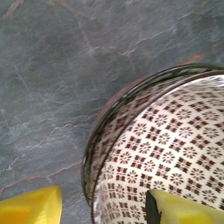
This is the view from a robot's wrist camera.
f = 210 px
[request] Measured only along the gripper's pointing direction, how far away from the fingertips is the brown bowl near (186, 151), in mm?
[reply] 64
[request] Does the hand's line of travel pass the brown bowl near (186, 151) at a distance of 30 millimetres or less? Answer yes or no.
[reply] no
